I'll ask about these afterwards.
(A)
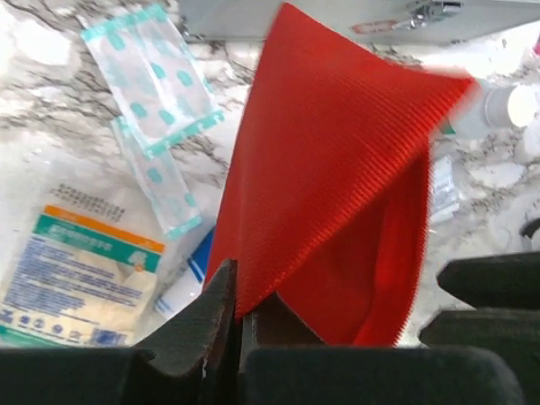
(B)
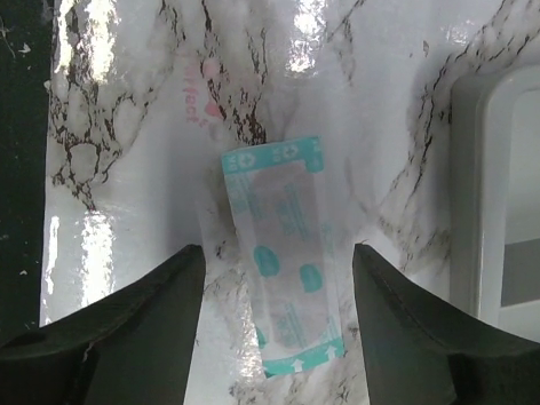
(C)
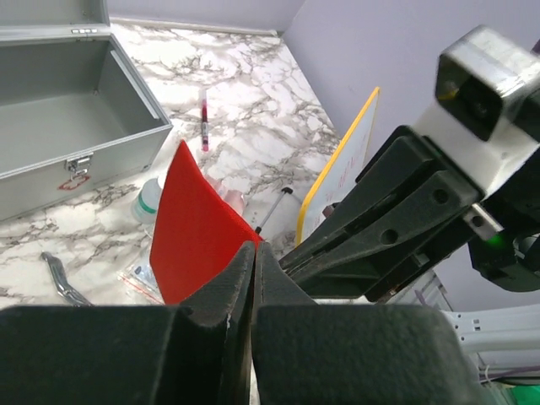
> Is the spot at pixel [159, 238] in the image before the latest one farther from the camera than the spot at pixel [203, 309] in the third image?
yes
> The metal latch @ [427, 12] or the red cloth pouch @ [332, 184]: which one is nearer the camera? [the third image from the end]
the red cloth pouch
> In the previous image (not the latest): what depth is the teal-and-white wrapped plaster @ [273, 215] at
about 14.9 centimeters
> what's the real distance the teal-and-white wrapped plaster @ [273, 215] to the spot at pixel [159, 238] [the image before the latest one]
about 3.9 centimeters
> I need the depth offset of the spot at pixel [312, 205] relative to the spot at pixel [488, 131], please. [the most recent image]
about 19.8 centimeters
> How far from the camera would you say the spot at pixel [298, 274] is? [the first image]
about 15.6 centimeters
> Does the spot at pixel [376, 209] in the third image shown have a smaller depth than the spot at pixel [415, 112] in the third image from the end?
no
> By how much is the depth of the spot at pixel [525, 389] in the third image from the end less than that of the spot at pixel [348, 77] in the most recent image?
70.4 centimeters
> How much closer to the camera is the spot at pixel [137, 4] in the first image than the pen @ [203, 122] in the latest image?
33.2 centimeters
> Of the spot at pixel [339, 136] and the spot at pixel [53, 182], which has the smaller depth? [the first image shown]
the spot at pixel [339, 136]
